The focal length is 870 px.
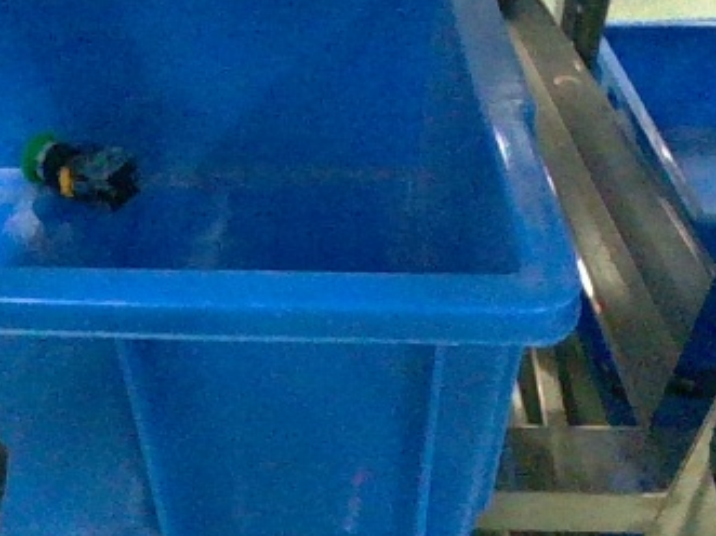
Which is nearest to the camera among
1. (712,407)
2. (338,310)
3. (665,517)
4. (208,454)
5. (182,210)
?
(338,310)

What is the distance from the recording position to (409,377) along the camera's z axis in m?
0.280

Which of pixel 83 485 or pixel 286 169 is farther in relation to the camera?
pixel 286 169

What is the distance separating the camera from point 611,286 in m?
0.557

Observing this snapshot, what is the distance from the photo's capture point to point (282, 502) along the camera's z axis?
32.6cm

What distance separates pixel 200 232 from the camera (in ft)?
1.864

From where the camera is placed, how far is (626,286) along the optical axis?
0.553 metres

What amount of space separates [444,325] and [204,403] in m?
0.089

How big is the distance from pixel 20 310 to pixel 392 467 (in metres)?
0.141

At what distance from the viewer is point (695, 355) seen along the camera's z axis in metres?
0.393

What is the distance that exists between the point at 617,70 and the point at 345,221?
26.98 inches

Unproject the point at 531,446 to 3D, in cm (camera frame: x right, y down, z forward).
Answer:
(8.3, 8.7, 43.6)

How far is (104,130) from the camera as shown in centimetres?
60.7

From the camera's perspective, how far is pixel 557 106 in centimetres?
76.7

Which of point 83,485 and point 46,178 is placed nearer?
point 83,485

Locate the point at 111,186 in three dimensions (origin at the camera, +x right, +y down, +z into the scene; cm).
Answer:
(-16.6, -5.5, 56.9)

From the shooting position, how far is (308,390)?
284 mm

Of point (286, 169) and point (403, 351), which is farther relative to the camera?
point (286, 169)

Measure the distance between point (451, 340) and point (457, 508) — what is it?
0.343 feet

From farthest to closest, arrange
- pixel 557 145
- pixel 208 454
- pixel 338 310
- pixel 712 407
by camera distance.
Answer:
1. pixel 557 145
2. pixel 712 407
3. pixel 208 454
4. pixel 338 310

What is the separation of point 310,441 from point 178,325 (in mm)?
78

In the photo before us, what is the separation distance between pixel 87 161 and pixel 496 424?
375 mm

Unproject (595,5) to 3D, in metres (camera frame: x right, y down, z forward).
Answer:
(0.272, -0.304, 1.016)
